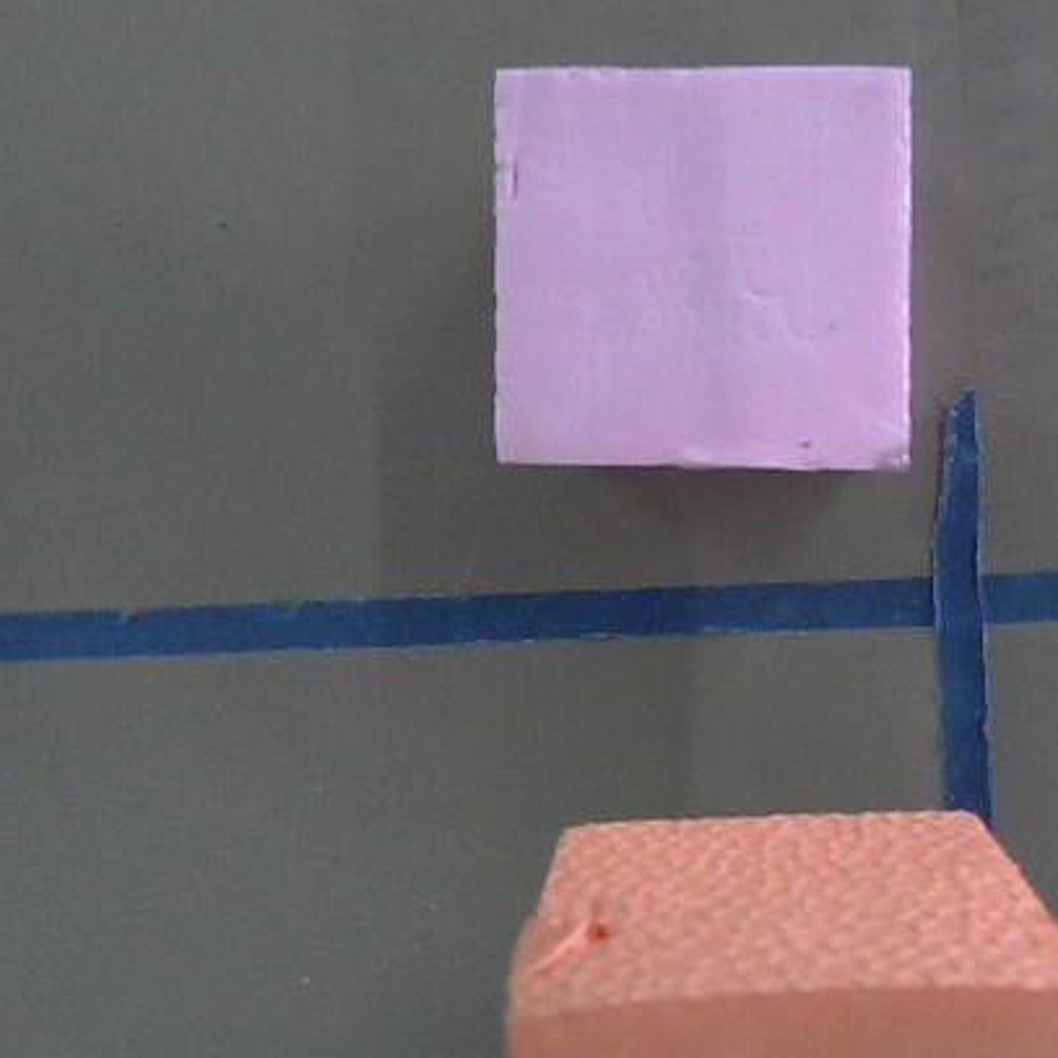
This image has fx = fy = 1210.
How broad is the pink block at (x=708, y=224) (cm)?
6.0 centimeters
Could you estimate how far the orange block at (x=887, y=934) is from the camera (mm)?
112 millimeters
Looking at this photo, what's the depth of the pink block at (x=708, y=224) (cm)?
17.5 centimeters
